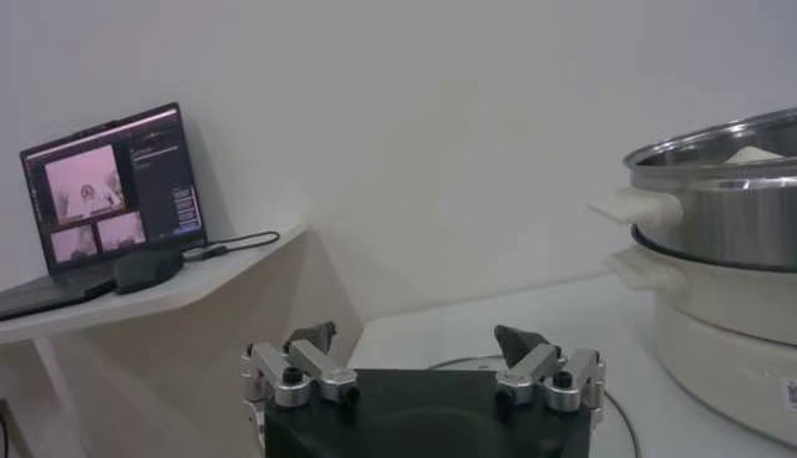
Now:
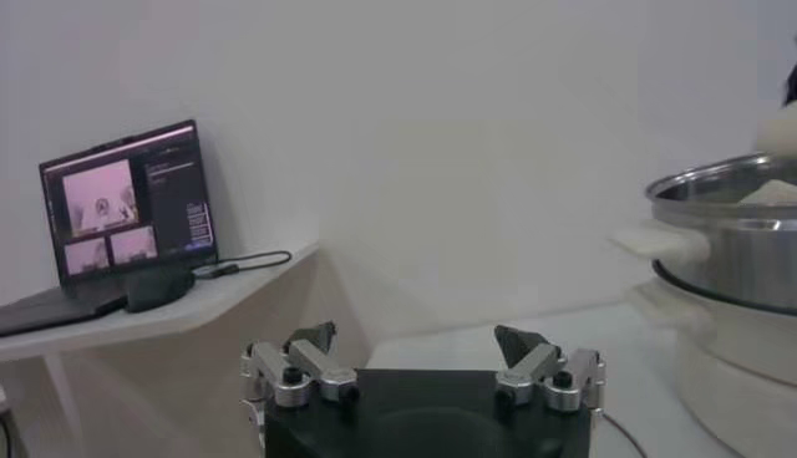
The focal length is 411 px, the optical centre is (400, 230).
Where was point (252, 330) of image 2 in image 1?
[243, 309]
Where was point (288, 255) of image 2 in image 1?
[276, 235]
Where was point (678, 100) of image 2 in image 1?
[659, 72]
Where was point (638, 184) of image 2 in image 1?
[621, 157]
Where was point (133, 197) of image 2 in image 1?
[118, 183]
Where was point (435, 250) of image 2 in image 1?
[423, 228]
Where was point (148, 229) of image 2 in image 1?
[135, 215]
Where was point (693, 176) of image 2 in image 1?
[670, 145]
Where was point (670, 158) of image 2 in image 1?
[652, 131]
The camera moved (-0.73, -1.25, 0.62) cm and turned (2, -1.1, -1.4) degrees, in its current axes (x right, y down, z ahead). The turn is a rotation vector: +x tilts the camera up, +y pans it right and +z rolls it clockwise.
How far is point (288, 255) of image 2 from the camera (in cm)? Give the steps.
In image 1: (276, 235)
Lens distortion: small
Corrected for the turn = (276, 235) rotated by (-2, 1.1, 1.4) degrees = (284, 246)
Shift in y = 246 − 255 = -9 px, too small to triangulate
Estimated depth ≈ 59.4 cm
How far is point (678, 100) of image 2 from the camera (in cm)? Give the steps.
In image 1: (659, 72)
Lens distortion: small
Corrected for the turn = (659, 72) rotated by (-2, 1.1, 1.4) degrees = (670, 93)
Shift in x = 670 − 678 = -8 px, too small to triangulate
Estimated depth ≈ 59.2 cm
